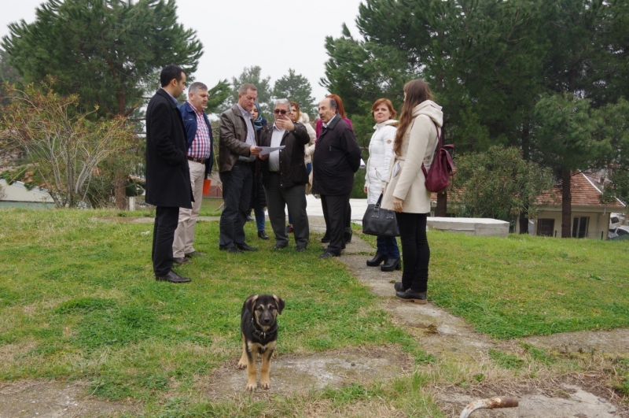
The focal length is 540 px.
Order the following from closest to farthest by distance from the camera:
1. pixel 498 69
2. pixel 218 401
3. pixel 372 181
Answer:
pixel 218 401 → pixel 372 181 → pixel 498 69

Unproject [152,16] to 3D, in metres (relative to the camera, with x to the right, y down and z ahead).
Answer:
(-5.96, -7.10, 20.06)

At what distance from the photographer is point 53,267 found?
17.6ft

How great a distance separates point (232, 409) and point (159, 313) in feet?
5.37

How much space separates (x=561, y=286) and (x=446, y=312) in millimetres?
1751

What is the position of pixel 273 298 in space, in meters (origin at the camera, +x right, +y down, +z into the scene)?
(-0.24, 0.51, 3.12)

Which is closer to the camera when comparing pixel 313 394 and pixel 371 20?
pixel 313 394

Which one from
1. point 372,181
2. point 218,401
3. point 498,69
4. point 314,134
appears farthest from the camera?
point 498,69

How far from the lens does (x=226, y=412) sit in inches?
104

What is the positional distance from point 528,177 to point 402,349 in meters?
13.1

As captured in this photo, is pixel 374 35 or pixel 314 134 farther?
pixel 374 35

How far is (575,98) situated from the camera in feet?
60.3

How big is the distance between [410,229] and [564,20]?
18867 millimetres

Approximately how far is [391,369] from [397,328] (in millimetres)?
683

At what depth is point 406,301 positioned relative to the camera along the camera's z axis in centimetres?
465

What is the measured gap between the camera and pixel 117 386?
9.50 ft

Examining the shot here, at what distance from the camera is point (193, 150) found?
5.82 meters

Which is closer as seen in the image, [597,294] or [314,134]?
[597,294]

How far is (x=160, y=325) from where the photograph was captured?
3.82 meters

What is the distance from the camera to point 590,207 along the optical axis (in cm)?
2638

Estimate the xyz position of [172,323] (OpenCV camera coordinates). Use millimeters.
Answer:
(-1012, 819, 3881)

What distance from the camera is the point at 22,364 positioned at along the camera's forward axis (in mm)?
3104

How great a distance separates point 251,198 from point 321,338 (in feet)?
11.7
